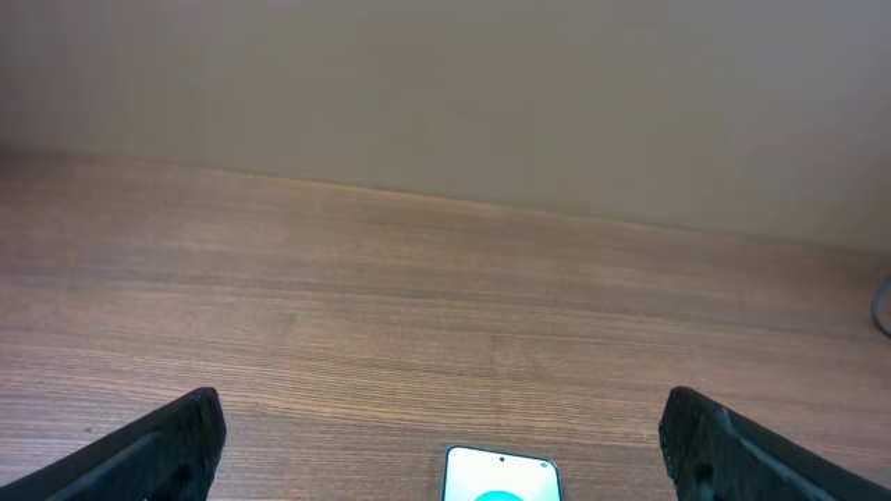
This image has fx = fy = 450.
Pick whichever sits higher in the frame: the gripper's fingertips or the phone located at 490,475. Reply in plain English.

In the frame, the gripper's fingertips appear higher than the phone located at 490,475.

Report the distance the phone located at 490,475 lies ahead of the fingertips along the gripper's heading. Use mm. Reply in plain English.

Around 108 mm to go.

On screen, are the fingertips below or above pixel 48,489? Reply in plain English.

The fingertips appear above pixel 48,489 in the image.

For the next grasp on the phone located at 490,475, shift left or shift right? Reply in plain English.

I'd say right.

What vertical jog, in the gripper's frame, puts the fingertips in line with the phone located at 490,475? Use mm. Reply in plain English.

Target offset 162 mm down.

